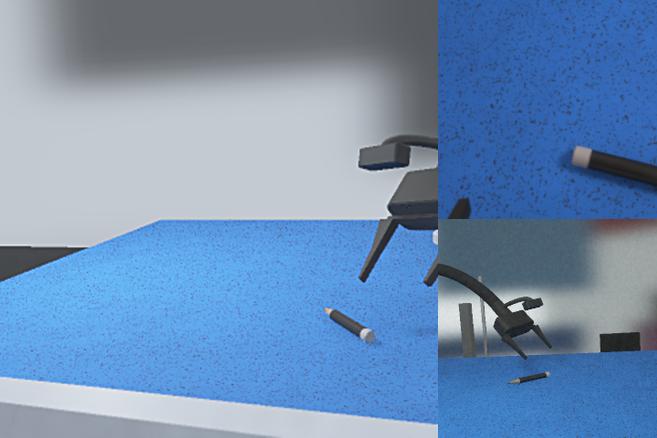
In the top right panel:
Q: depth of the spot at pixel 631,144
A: 192 mm
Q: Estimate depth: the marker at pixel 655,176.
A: 168 mm
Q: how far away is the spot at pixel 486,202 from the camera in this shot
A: 193 mm
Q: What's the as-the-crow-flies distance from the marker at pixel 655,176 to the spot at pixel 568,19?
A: 163 mm
